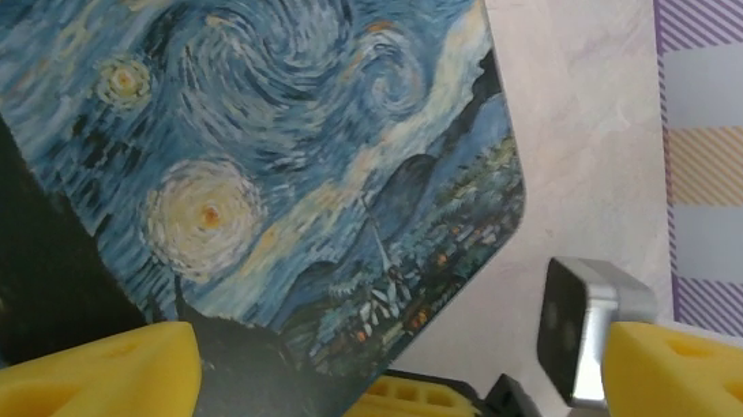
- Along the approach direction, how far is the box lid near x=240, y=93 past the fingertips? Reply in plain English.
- Depth-wise, along the approach, the box lid near x=240, y=93 lies in front of the fingers by 3 centimetres.
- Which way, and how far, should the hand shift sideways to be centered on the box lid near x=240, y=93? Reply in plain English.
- Laterally, the box lid near x=240, y=93 lies away from the gripper tips by 3 centimetres left.
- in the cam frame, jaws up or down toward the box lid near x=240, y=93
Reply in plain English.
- In the camera picture, the vertical way to aim at the box lid near x=240, y=93 is up.
